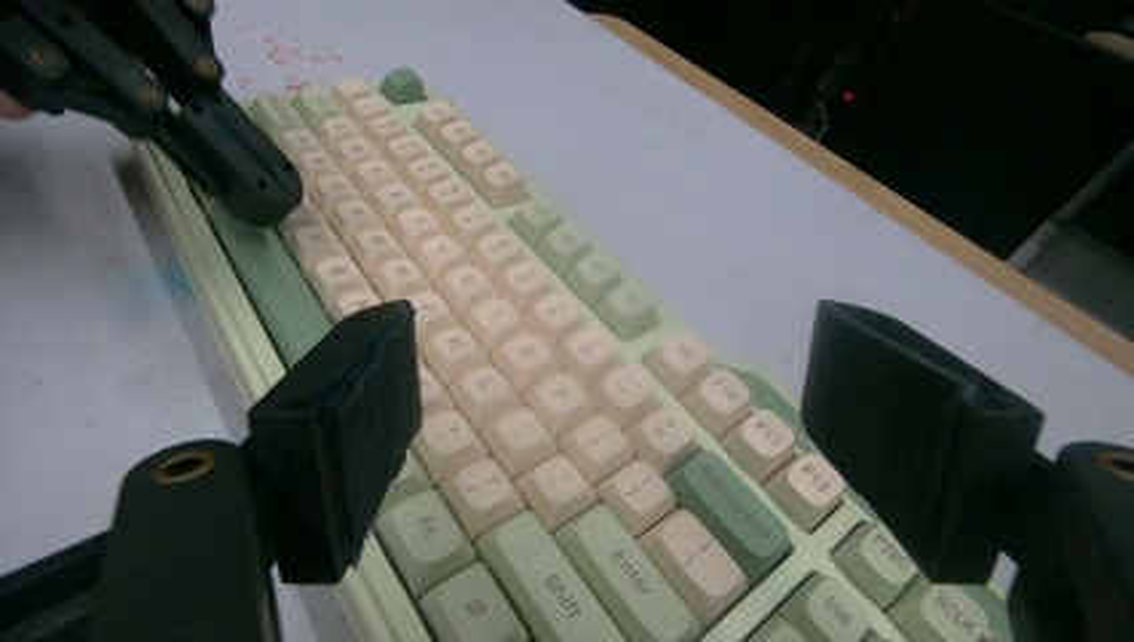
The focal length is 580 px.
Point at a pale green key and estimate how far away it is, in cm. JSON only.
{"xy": [651, 613], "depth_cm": 14.2}
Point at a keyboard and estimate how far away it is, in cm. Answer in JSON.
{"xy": [619, 504], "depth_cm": 16.3}
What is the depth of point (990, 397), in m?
0.068
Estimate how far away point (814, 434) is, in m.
0.098
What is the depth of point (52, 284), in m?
0.204
